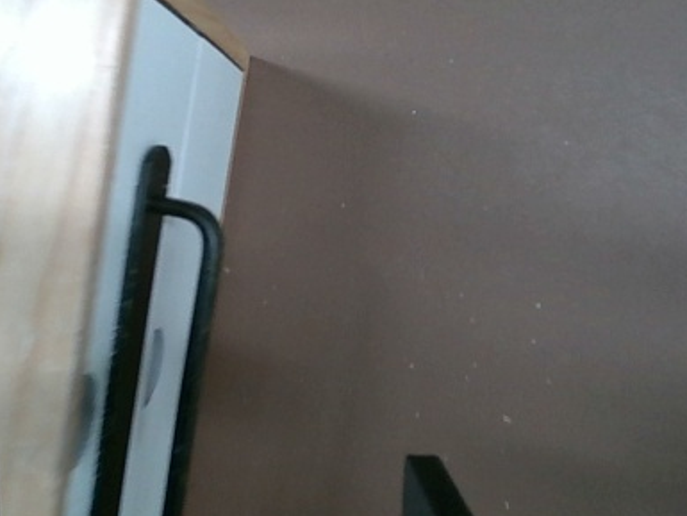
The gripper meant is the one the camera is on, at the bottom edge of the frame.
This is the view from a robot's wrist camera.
Prompt: you're the gripper. is the handle at 186,386 less than 6cm from your fingertips?
Response: Nope

